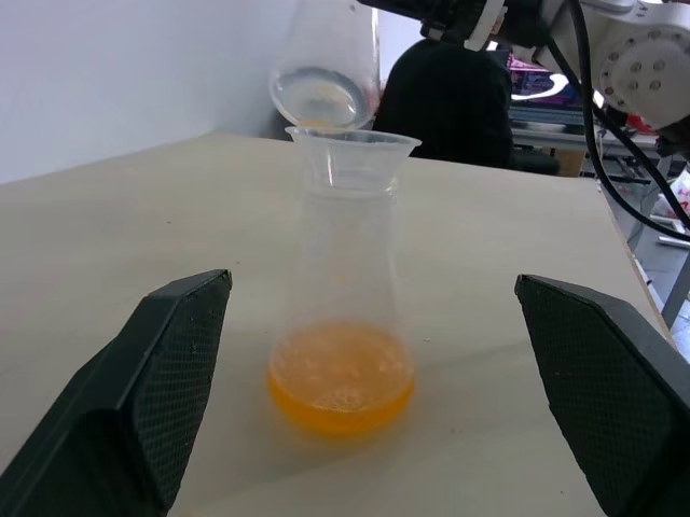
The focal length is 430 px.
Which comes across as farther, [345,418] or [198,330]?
[345,418]

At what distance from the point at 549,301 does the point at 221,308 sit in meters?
0.072

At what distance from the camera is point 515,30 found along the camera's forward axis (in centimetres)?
27.0

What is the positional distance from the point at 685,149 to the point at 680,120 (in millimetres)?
23

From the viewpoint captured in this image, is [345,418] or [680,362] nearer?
[680,362]

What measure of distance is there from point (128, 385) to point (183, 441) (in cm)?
2.0

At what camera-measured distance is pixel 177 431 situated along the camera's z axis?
7.0 cm

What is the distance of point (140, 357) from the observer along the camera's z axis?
62 millimetres

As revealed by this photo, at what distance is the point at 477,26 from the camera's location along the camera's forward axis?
0.846ft

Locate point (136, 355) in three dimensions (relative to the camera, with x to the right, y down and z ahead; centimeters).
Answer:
(-3.1, 1.4, 6.2)

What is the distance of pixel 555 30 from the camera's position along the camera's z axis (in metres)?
0.269

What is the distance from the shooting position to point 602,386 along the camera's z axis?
0.070m

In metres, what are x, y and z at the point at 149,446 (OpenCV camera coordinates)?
(-0.029, 0.027, 0.061)

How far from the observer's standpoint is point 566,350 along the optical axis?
0.264 feet

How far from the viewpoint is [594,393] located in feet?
0.236
